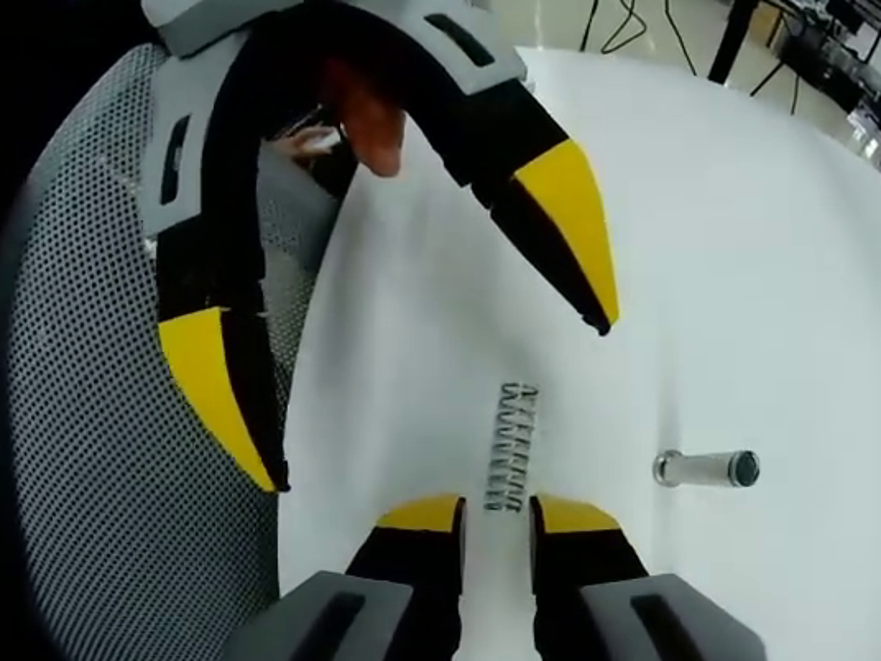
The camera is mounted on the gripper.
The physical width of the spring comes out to 1.6 cm.
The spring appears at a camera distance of 14.5 cm.
